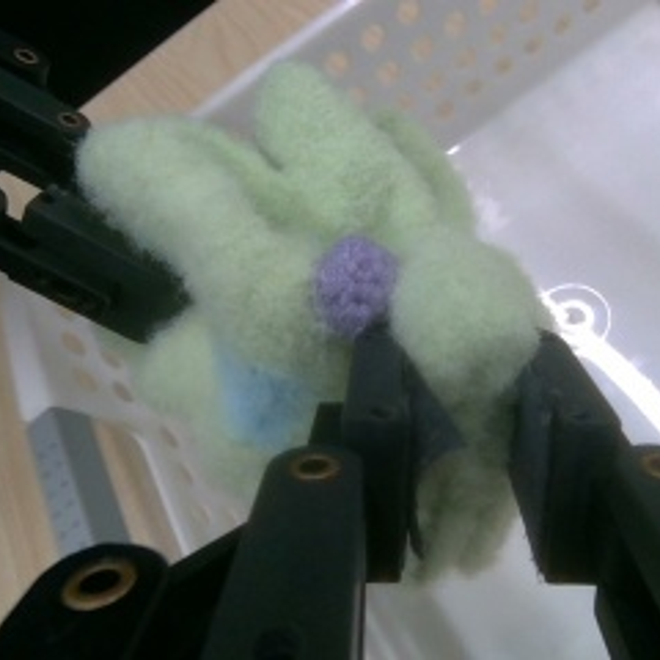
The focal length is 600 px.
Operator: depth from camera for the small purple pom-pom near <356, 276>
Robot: Roughly 3.5 inches from the viewpoint.
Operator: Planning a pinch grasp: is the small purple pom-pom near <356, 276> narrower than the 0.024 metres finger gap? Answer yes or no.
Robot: Yes.
